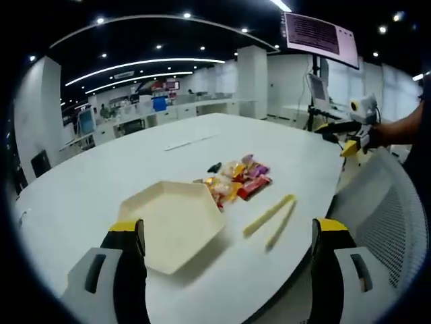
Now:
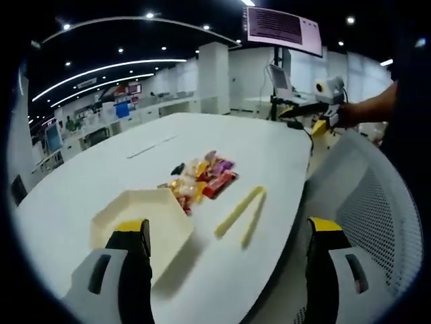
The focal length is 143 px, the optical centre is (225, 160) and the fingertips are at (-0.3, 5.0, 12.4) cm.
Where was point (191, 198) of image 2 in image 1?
[225, 196]
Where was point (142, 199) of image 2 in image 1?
[176, 190]
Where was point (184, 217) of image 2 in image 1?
[217, 213]
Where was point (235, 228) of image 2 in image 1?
[262, 230]
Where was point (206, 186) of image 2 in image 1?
[241, 187]
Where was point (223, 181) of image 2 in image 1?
[258, 185]
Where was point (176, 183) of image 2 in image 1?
[211, 181]
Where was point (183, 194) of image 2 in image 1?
[218, 191]
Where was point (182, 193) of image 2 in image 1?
[217, 190]
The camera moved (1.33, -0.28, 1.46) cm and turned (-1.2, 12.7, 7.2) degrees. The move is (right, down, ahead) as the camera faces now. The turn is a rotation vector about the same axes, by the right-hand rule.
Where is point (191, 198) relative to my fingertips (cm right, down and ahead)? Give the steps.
Match in image 1: (225, 196)
Lens distortion: small
Corrected for the turn = (225, 196) rotated by (1.2, -12.7, -7.2) degrees = (197, 195)
Parallax in x = 197 - 191 = 6 px, too small to triangulate
Depth ≈ 28.4 cm
Right of the camera ≈ -7.0 cm
Down from the camera ≈ 7.7 cm
Offset = (right, down, depth) - fingertips = (-7.0, 7.7, 28.4) - (-0.3, 5.0, 12.4) = (-6.7, 2.7, 16.0) cm
Between the fingers? no
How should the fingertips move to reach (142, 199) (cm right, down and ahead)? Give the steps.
Match in image 1: (176, 190)
Lens distortion: too large to triangulate
Depth ≈ 26.7 cm
Right of the camera ≈ -18.2 cm
Down from the camera ≈ 8.4 cm
Offset = (right, down, depth) - fingertips = (-18.2, 8.4, 26.7) - (-0.3, 5.0, 12.4) = (-17.9, 3.4, 14.3) cm
Between the fingers? no
